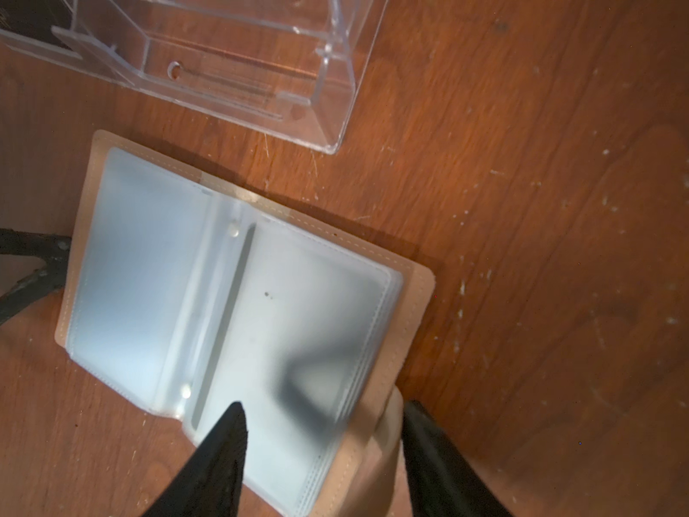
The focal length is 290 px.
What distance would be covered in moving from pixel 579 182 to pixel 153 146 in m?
0.17

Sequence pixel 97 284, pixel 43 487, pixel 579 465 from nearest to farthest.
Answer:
pixel 579 465 → pixel 97 284 → pixel 43 487

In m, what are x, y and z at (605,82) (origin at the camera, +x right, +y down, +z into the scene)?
(0.077, -0.049, 0.091)

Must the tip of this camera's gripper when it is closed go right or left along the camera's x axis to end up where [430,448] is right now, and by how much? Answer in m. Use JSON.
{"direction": "right", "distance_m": 0.031}

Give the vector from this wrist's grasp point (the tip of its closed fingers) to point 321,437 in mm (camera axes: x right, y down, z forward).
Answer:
(0, 12, 11)

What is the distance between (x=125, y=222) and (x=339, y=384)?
10.7 centimetres

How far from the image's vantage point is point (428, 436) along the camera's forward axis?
8.3 cm

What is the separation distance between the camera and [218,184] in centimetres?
11.7

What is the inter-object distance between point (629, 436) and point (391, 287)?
0.08 meters

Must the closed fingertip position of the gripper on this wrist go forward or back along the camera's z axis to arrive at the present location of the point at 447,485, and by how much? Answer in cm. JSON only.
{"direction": "back", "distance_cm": 2.4}

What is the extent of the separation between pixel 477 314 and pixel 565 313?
0.03 meters

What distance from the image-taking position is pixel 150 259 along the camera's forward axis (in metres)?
0.12

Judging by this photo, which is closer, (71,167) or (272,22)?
(272,22)

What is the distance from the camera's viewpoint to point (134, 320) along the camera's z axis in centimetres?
12.1

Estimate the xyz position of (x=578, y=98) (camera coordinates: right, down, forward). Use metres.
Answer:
(0.071, -0.046, 0.093)

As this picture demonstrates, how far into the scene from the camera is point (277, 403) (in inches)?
4.29

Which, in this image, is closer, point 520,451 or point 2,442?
point 520,451

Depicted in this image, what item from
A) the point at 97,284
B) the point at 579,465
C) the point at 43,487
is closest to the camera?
the point at 579,465

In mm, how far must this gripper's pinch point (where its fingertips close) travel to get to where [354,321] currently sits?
31

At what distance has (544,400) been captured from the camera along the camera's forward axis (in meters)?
0.10

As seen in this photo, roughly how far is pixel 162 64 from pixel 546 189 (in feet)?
0.52

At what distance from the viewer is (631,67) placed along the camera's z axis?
0.294 feet

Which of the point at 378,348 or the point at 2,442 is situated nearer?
the point at 378,348

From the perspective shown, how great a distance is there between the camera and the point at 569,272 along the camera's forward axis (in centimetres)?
9.7

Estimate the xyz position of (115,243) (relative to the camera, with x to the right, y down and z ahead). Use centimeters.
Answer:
(-10.0, -0.6, 11.9)

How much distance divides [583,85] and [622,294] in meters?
0.06

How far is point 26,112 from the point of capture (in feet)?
0.48
